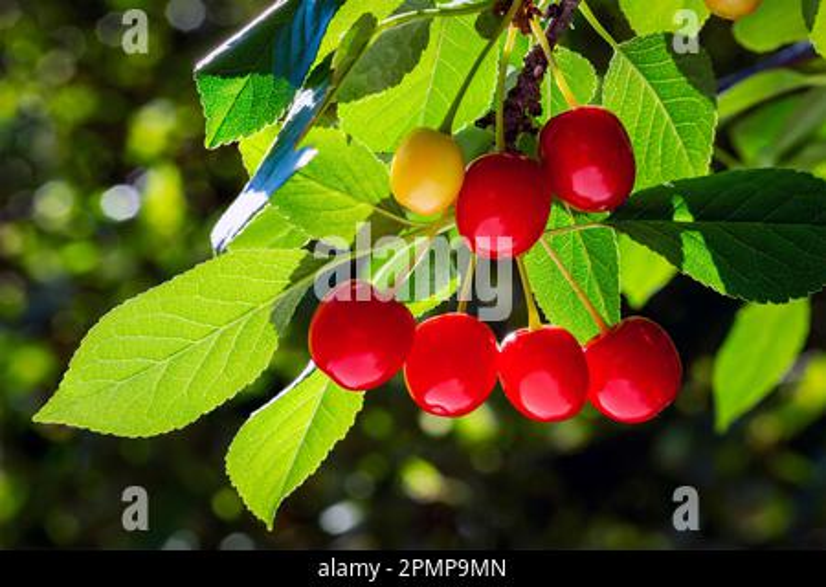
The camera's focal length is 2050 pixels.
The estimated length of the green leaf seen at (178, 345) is six centimetres.
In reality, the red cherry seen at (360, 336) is two centimetres wide.
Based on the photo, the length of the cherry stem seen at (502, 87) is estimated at three centimetres.
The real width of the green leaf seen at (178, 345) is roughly three centimetres.
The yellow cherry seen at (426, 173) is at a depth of thirty-nine centimetres.
